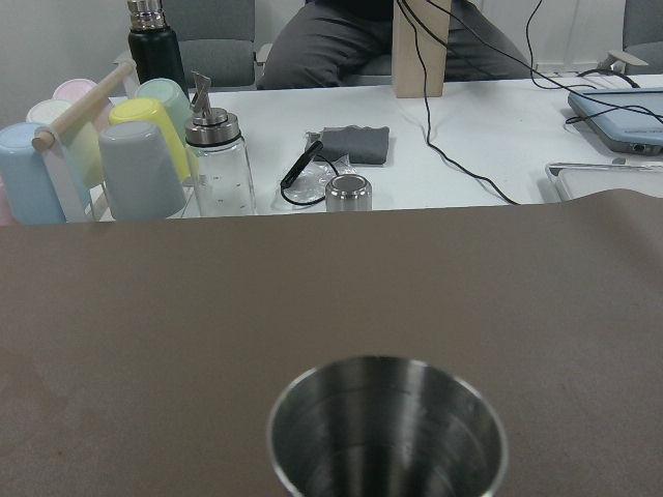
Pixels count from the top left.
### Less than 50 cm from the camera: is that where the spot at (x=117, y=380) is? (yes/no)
Yes.

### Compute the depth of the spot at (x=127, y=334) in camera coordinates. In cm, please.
31.5 cm.

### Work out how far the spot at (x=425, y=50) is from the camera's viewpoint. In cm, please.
91.8 cm.

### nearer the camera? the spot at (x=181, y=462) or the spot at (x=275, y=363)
The spot at (x=181, y=462).

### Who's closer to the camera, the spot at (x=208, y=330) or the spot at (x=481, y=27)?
The spot at (x=208, y=330).

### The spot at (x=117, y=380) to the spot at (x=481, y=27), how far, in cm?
118.7 cm.

